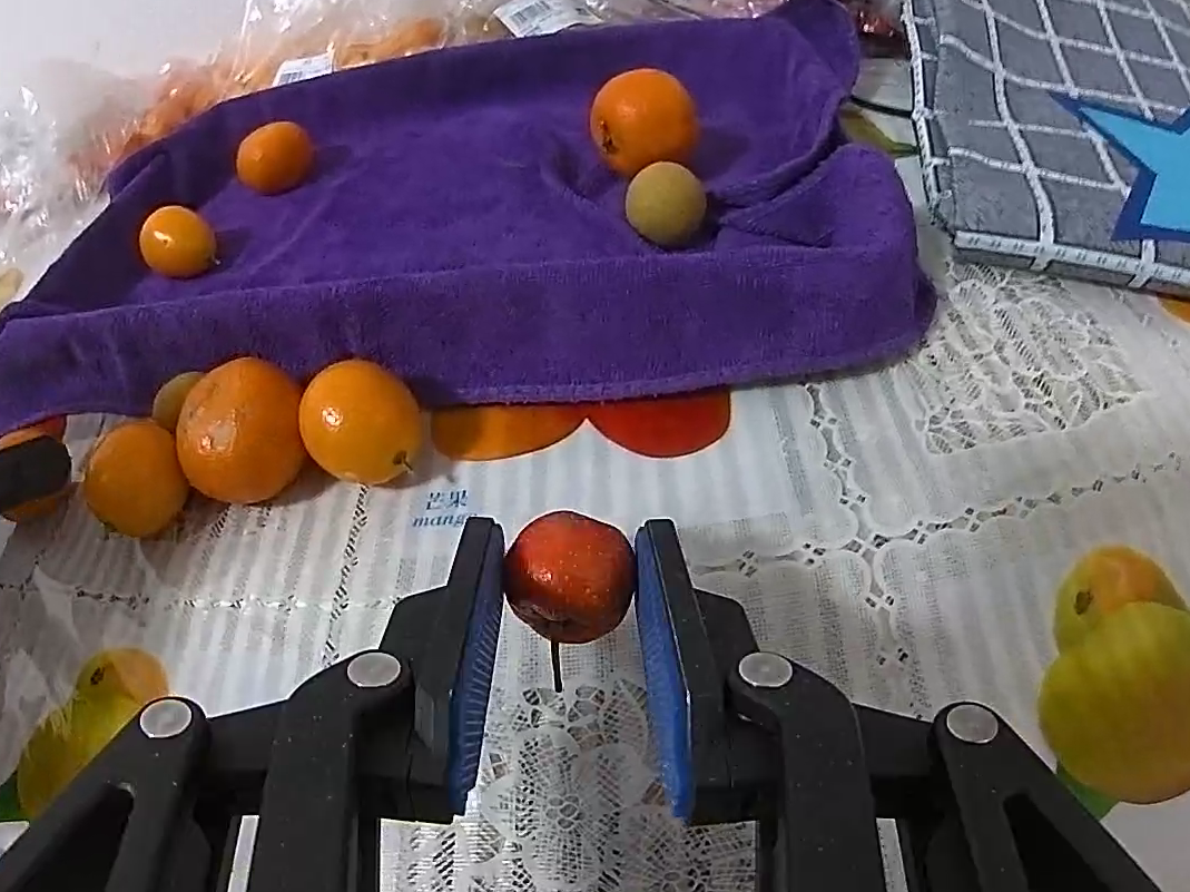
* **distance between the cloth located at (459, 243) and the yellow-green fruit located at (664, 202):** 7.9 cm
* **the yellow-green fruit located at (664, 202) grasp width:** 2.6 cm
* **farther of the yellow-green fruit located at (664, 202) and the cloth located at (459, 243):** the cloth
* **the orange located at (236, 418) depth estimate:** 16.5 cm
